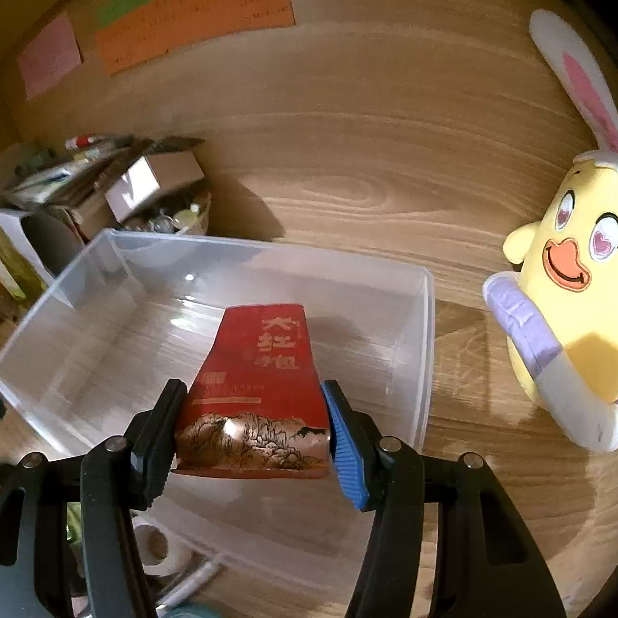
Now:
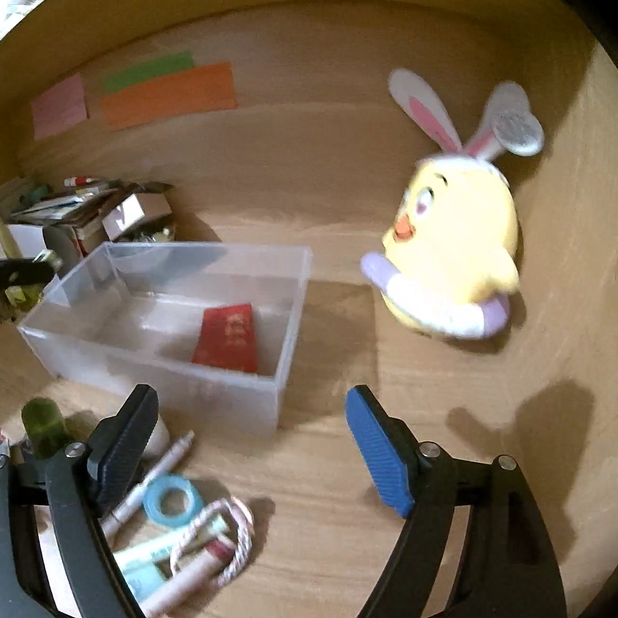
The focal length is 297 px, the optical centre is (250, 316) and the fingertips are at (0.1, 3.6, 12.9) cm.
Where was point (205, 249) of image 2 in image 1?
[249, 249]
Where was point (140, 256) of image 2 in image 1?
[156, 249]
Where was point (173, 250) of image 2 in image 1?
[201, 245]
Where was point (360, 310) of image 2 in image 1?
[469, 354]
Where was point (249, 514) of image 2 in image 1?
out of view
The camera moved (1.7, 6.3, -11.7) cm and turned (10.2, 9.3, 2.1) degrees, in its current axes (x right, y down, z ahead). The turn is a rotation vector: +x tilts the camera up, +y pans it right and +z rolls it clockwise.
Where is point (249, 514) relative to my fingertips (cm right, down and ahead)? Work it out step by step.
Match in image 1: out of view, so can't triangulate
Estimated depth ~ 16.0 cm
Right of the camera ~ 0.0 cm
Down from the camera ~ 12.7 cm
Offset = (right, down, depth) - fingertips = (0.0, 12.7, 16.0) - (0.1, 3.6, 12.9) = (-0.1, 9.1, 3.1) cm
Would the fingertips close on that exact spot? no
